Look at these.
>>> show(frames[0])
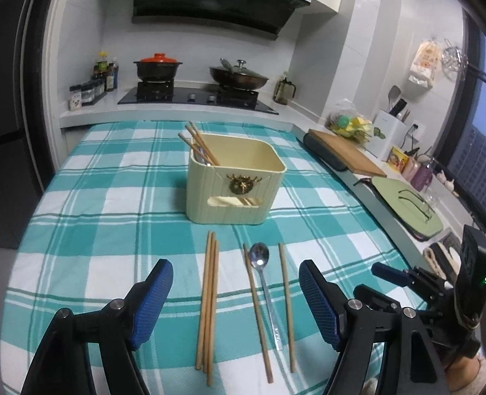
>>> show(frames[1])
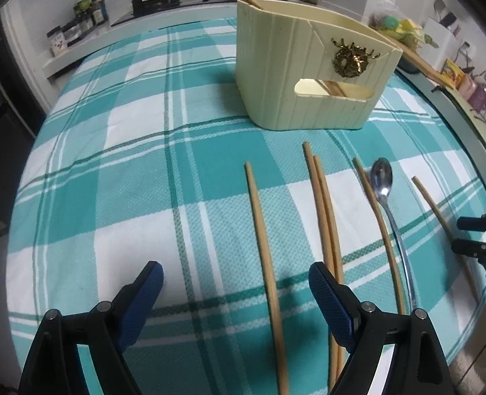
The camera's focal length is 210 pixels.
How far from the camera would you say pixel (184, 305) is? about 4.9 inches
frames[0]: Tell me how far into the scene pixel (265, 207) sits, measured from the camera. about 14.8 inches
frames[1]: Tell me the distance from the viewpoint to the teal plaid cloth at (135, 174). about 6.9 inches
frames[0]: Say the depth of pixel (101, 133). about 22.5 inches
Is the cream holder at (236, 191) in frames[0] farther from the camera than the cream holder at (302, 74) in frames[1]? yes
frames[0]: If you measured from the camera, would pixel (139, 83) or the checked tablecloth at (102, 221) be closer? the checked tablecloth at (102, 221)
